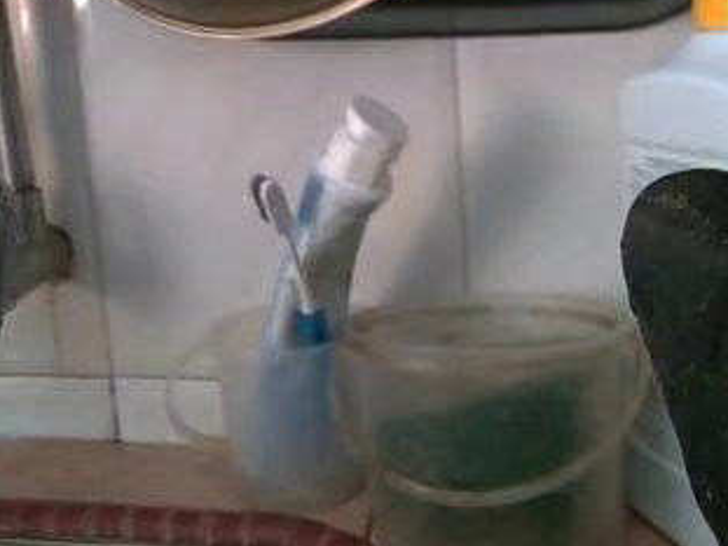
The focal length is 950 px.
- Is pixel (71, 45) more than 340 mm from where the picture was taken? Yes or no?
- Yes.
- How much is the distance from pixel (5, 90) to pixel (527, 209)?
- 264 mm.
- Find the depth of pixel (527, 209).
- 463 mm.
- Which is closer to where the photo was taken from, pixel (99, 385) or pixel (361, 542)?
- Pixel (361, 542).
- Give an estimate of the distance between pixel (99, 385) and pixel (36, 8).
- 209 mm.
